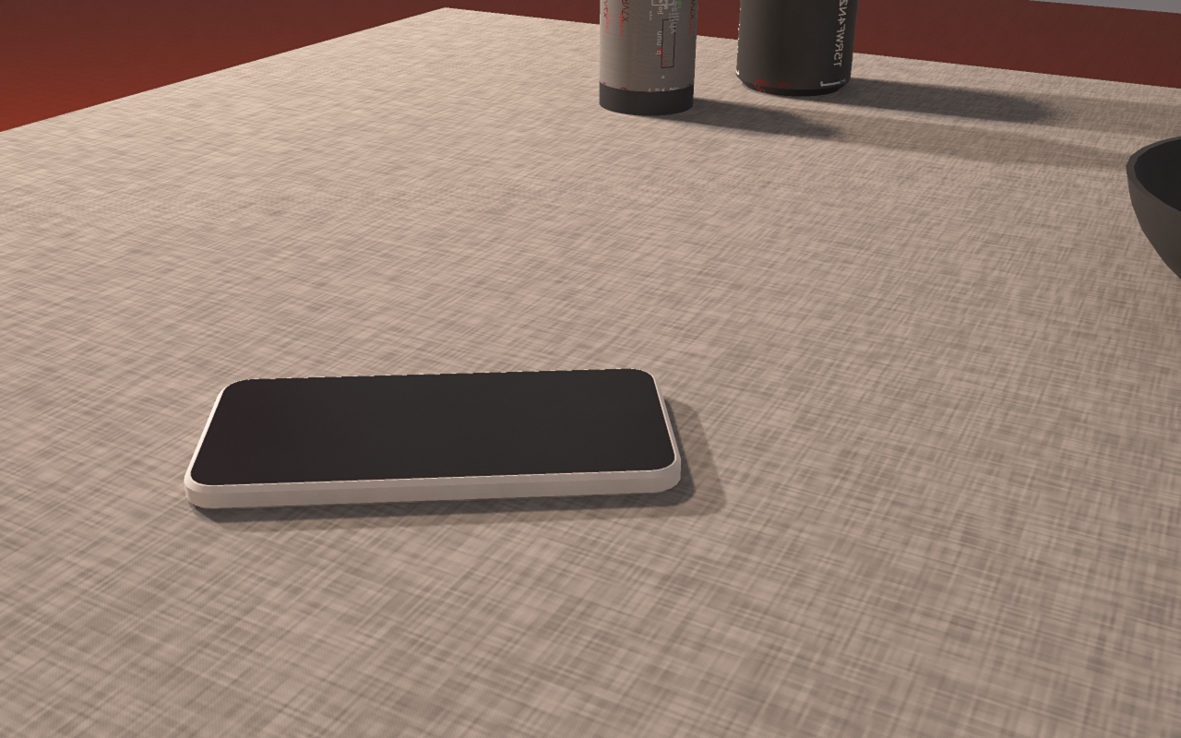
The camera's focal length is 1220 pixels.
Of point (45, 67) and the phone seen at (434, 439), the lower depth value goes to the phone seen at (434, 439).
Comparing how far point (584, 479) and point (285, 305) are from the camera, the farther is point (285, 305).
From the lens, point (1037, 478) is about 14.7 inches away.
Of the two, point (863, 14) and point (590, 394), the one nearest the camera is point (590, 394).
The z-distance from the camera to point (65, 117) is 28.9 inches.
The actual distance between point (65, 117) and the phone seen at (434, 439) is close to 19.0 inches.
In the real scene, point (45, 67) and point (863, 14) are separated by 111.6 inches, point to point.
